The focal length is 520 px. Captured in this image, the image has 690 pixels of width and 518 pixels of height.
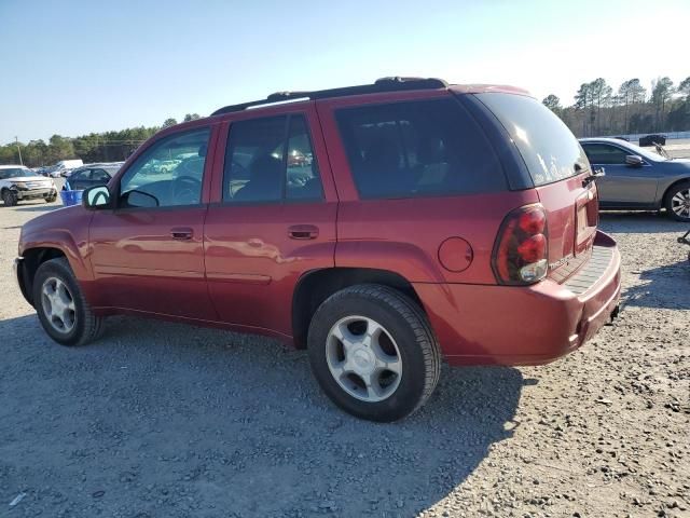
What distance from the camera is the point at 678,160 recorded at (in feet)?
31.6

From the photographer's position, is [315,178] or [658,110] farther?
[658,110]

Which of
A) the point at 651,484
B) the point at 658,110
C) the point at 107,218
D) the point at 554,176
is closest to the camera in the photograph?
the point at 651,484

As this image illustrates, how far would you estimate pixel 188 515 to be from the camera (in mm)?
2453

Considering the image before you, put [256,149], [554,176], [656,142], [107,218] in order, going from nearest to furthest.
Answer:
[554,176] < [256,149] < [107,218] < [656,142]

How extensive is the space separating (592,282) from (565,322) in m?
0.51

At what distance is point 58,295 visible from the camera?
4758 millimetres

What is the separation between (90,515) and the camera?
2482mm

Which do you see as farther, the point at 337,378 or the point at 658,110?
the point at 658,110

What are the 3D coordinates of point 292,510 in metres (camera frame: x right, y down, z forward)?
(-0.24, 1.18, 2.45)

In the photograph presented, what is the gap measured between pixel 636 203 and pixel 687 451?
803cm

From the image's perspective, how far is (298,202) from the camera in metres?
3.29

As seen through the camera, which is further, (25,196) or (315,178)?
(25,196)

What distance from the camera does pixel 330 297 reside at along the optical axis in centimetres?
320

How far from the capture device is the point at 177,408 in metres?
3.50

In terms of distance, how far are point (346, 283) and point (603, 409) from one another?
174cm

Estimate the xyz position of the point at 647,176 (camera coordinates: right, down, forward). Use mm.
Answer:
(5458, -1488, 9445)

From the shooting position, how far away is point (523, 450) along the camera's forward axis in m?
2.82

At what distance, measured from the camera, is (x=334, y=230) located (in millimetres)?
3082

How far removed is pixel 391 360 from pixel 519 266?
3.04 ft

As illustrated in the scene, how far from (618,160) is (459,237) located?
28.1 ft

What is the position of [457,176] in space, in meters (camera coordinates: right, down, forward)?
(0.60, -0.44, 2.80)

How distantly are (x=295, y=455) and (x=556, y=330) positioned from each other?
1.54 metres
